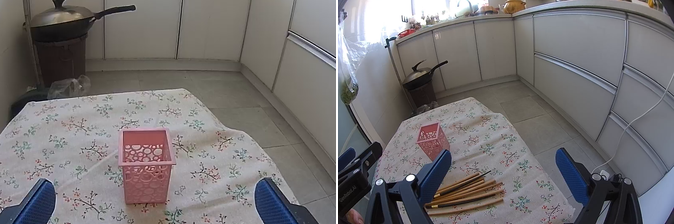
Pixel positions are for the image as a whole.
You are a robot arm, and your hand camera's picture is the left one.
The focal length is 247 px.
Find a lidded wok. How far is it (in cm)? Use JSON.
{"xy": [67, 16], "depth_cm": 90.5}
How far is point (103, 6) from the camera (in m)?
1.157
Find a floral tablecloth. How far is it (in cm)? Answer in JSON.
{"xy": [44, 139], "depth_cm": 48.8}
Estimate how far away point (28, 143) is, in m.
0.472
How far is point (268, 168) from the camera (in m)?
0.458
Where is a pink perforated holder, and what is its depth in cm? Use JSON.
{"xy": [144, 165], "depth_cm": 32.5}
